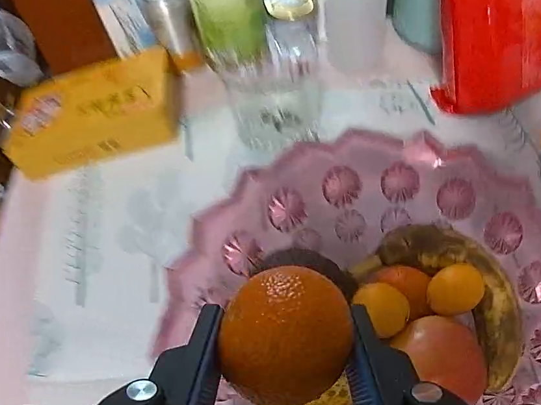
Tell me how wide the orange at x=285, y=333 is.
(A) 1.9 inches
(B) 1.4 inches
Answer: (B) 1.4 inches
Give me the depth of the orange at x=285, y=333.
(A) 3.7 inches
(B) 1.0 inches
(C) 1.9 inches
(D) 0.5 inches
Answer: (A) 3.7 inches
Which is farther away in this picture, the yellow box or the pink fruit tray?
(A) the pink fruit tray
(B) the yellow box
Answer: (B) the yellow box
